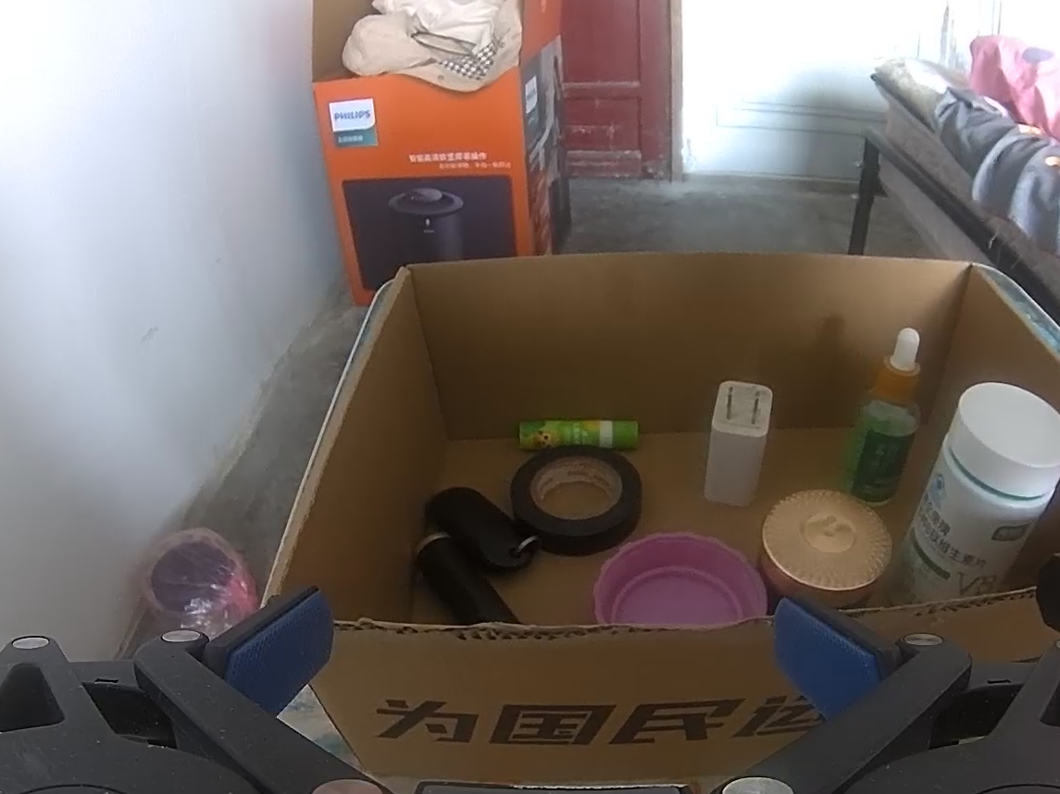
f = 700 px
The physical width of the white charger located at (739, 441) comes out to 2.8 centimeters.
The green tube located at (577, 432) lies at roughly 37.6 centimeters from the camera.
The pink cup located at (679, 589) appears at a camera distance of 29.0 centimeters.
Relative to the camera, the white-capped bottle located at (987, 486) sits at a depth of 21.7 centimeters.
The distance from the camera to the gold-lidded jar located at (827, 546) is 26.3 centimeters.
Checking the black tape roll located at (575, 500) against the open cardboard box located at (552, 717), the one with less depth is the open cardboard box.
